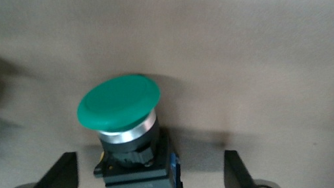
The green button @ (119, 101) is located 67 millimeters from the end effector's fingertips.
